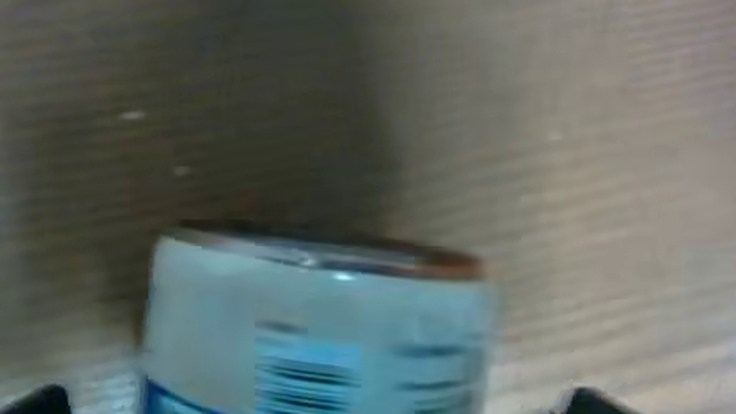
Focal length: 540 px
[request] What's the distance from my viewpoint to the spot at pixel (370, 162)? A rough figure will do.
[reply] 15 centimetres
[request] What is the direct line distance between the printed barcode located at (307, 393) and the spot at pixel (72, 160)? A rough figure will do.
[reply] 9 centimetres
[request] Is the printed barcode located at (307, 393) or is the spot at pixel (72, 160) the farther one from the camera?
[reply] The spot at pixel (72, 160)
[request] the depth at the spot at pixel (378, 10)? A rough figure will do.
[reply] 15 centimetres
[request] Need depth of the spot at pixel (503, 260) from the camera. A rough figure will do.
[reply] 16 centimetres
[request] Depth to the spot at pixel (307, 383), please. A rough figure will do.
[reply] 8 centimetres
